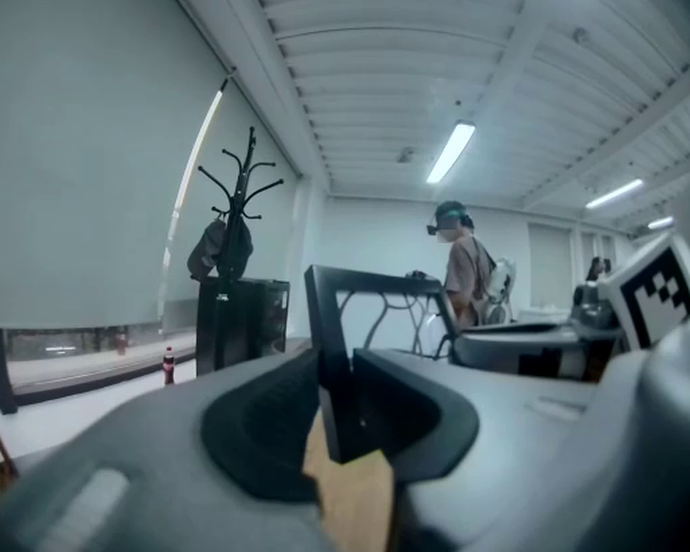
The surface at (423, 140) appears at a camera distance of 200cm.
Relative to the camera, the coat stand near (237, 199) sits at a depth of 77cm.
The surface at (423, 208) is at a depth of 335cm.
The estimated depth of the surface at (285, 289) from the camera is 120cm.
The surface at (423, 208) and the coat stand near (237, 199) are 329cm apart.
